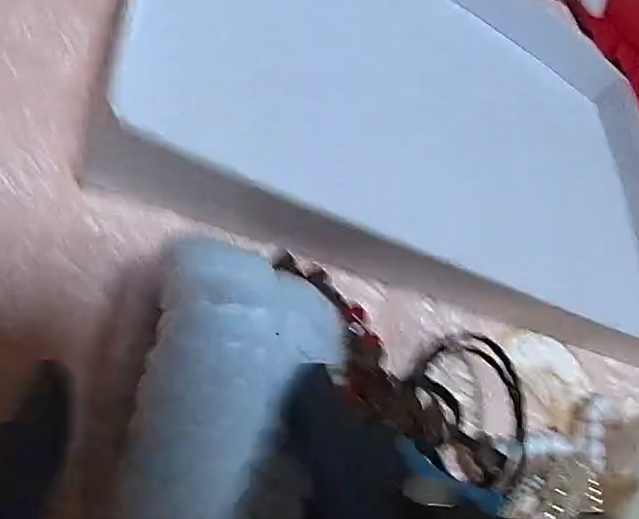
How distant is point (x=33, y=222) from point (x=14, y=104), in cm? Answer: That's roughly 3.7 cm.
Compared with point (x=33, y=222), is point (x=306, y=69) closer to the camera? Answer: no
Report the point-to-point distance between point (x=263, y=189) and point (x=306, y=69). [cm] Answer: I get 9.1 cm.
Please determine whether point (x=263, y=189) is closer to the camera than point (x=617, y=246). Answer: yes
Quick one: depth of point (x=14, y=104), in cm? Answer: That's 14.6 cm.
